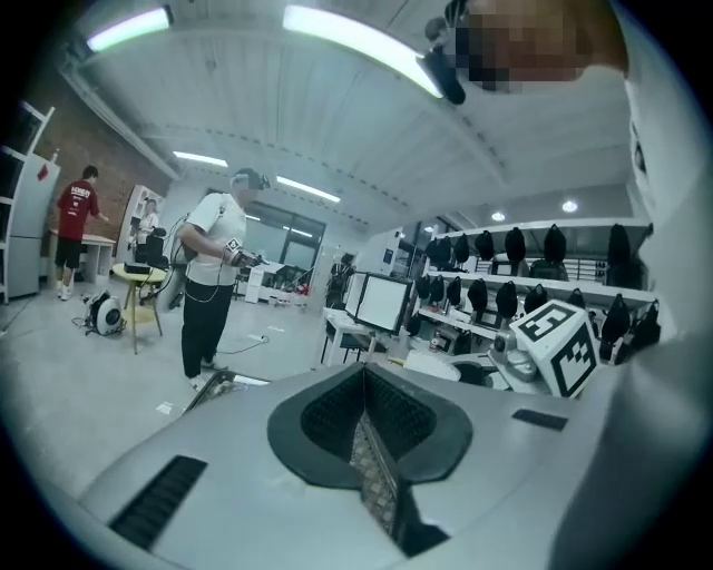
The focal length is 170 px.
[INFO] farthest of the spot at (234, 159) and the spot at (349, 154): the spot at (234, 159)
[INFO] camera-to-spot at (244, 321) distance: 247 cm
[INFO] depth separation the spot at (411, 346) to the spot at (305, 222): 264 cm
[INFO] viewer distance to the spot at (426, 334): 165 cm
[INFO] measured depth of the spot at (281, 138): 189 cm
